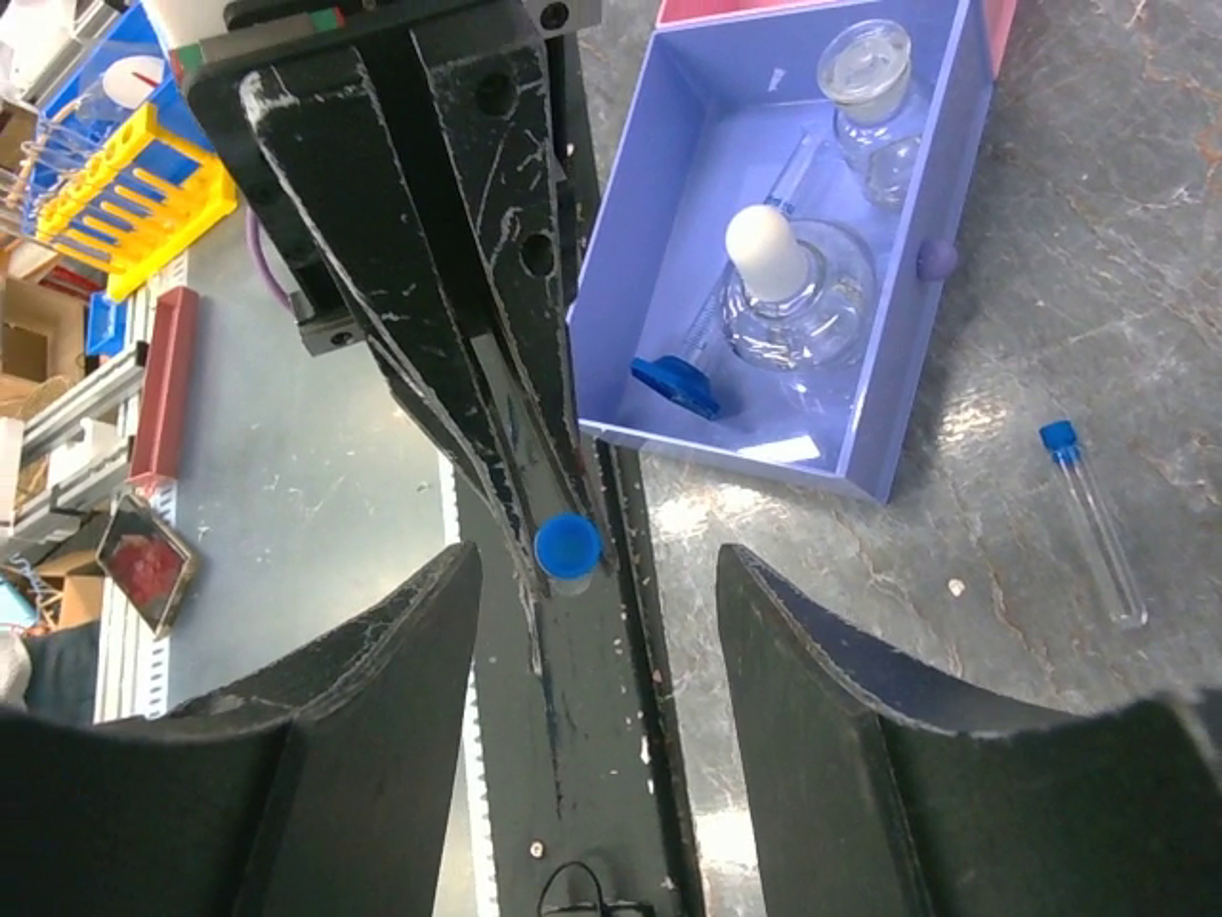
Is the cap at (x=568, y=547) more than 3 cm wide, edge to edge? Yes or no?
No.
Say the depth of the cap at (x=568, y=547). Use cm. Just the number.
14.9
